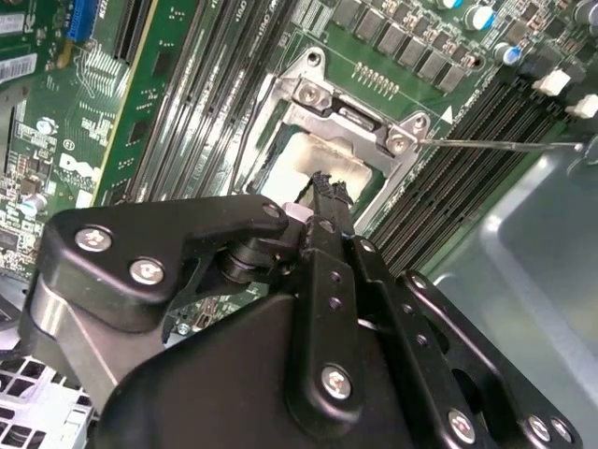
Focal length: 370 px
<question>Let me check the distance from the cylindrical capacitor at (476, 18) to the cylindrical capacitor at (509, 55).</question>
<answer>0.021 m</answer>
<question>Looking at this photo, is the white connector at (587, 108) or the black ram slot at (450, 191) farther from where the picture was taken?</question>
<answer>the black ram slot</answer>
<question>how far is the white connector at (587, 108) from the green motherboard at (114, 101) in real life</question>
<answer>0.198 m</answer>
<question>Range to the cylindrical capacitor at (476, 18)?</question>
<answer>0.139 m</answer>
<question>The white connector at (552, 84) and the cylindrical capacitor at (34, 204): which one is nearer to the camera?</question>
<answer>the white connector</answer>
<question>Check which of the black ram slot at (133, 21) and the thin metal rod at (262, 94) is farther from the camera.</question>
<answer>the thin metal rod</answer>
